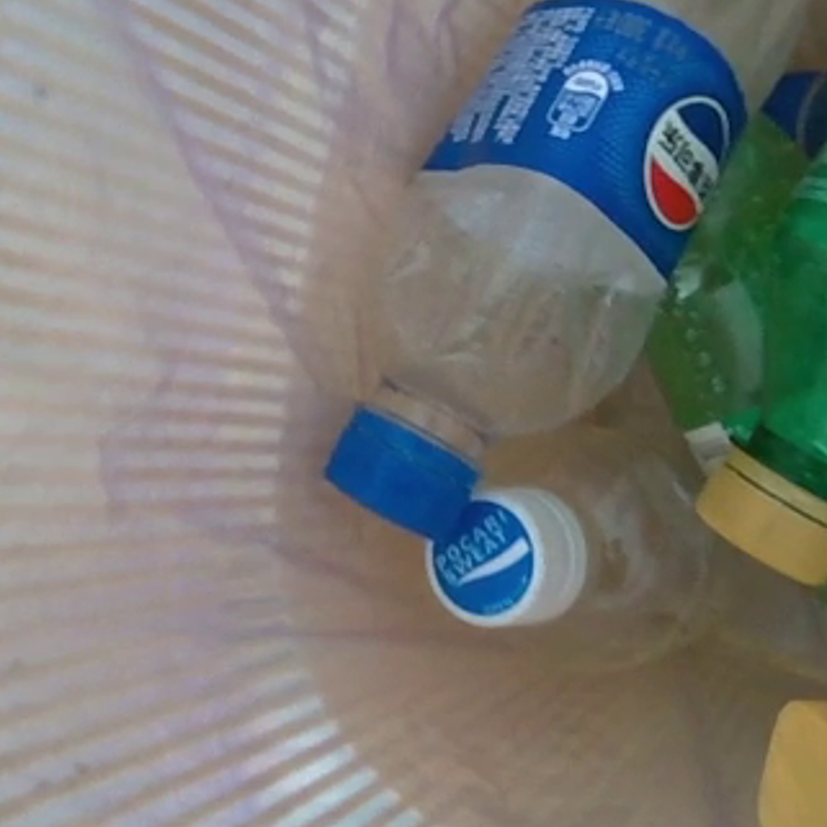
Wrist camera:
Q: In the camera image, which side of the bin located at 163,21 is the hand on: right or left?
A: Right.
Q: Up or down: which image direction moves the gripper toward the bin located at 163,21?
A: Up.
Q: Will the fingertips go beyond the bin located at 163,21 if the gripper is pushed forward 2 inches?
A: No.
